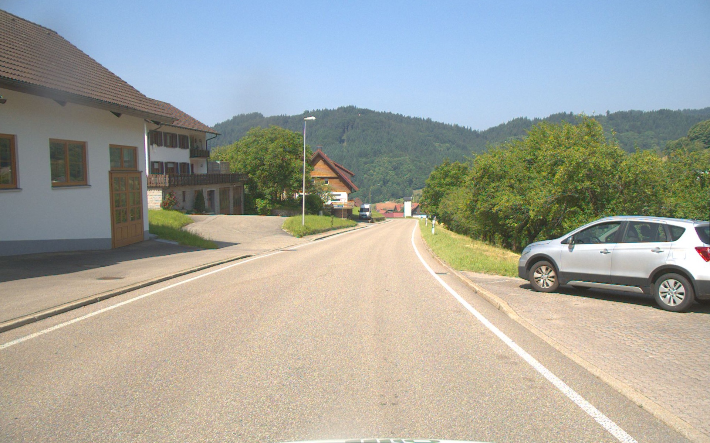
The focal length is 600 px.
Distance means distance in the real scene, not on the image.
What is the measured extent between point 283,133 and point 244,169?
22.7 feet

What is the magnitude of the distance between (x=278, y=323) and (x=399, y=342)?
2059 mm

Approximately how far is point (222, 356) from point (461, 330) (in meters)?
3.39

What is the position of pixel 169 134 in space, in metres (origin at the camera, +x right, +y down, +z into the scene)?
(-18.64, -7.81, 58.28)

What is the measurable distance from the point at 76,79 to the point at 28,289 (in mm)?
11144

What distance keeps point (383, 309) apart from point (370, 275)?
5.61 meters

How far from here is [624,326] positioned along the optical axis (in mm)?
8830

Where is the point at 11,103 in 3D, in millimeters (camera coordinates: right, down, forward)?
(-9829, -3086, 16807)

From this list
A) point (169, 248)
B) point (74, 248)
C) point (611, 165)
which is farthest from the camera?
point (169, 248)

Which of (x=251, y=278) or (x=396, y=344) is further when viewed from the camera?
(x=251, y=278)

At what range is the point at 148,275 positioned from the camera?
1499cm

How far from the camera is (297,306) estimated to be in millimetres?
10335

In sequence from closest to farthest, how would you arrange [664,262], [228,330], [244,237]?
1. [228,330]
2. [664,262]
3. [244,237]

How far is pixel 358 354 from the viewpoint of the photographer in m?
6.89

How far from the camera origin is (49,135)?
18657 mm

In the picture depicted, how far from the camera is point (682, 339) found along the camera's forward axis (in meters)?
7.93

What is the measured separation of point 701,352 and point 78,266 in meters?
15.2

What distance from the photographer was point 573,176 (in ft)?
77.9

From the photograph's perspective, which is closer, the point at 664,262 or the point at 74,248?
the point at 664,262

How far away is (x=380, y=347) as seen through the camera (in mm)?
7100

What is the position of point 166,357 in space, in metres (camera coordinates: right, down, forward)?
(-2.11, 1.45, 6.51)

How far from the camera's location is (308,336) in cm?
776

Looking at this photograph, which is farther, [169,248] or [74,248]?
[169,248]
